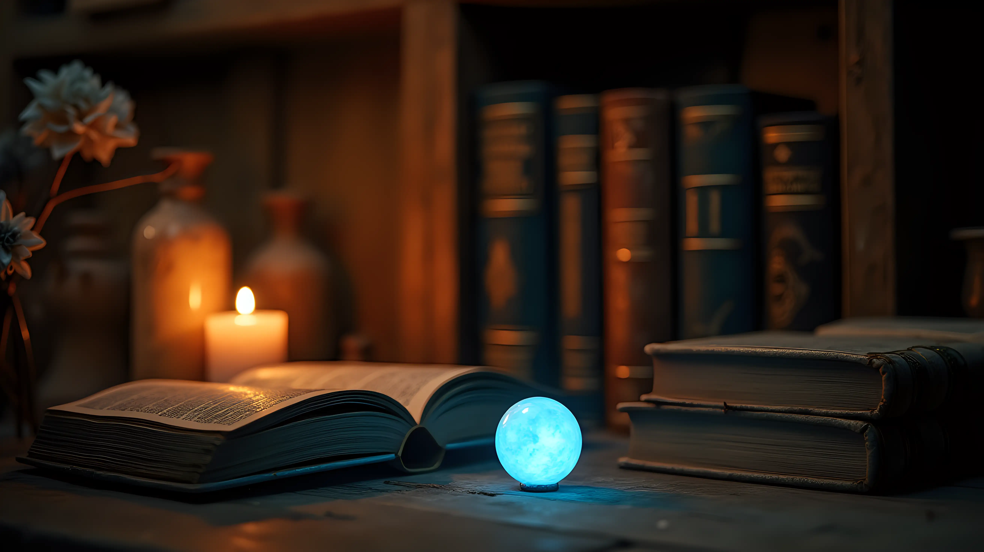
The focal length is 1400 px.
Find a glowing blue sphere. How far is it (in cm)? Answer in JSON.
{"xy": [538, 441], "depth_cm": 85.8}
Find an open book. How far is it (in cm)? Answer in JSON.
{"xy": [274, 421], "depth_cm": 87.0}
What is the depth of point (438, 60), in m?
1.16
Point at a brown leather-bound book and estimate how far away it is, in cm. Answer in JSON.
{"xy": [634, 239], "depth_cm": 108.2}
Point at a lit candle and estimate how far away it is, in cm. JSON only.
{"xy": [244, 338], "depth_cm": 114.3}
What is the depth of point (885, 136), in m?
1.02
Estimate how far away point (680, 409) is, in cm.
92.5
